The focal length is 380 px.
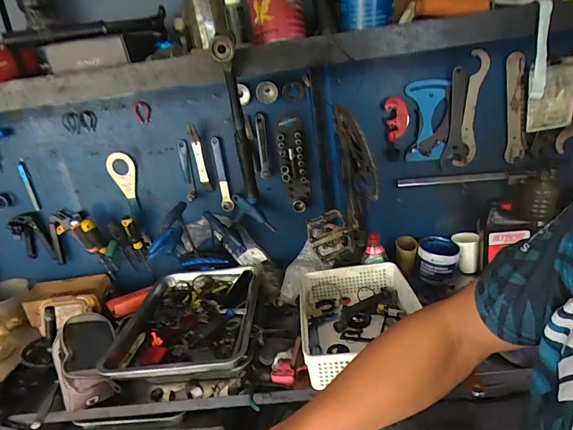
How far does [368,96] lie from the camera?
2.964 feet

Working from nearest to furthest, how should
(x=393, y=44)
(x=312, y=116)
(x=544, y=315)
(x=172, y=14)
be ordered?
1. (x=544, y=315)
2. (x=393, y=44)
3. (x=172, y=14)
4. (x=312, y=116)

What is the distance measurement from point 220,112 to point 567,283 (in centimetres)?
83.3

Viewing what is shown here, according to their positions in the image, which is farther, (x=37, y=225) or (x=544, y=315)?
(x=37, y=225)

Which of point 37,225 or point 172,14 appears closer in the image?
point 172,14

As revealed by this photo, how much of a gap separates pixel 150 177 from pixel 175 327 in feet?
1.32

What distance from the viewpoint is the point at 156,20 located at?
2.706ft

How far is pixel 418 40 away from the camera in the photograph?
0.68 m

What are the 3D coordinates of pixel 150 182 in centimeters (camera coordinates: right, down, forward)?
(-36.9, -8.7, 102.2)

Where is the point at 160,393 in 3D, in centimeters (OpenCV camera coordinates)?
(-25.6, 36.4, 76.4)

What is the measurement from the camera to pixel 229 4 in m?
0.79

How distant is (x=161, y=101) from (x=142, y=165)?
0.18 metres

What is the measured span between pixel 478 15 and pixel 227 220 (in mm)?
720

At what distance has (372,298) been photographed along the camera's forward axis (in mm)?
905

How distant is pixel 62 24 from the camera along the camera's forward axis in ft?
2.76

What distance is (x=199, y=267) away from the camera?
1.05 m

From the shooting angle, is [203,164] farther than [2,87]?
Yes

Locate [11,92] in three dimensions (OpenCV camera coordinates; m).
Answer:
(-0.518, -0.231, 0.709)

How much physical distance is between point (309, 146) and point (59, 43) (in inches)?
22.45

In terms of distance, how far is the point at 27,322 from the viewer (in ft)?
3.52

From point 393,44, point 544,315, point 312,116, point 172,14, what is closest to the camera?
point 544,315

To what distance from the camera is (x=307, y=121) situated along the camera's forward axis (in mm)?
950

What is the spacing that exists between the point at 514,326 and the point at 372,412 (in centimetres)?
14.9
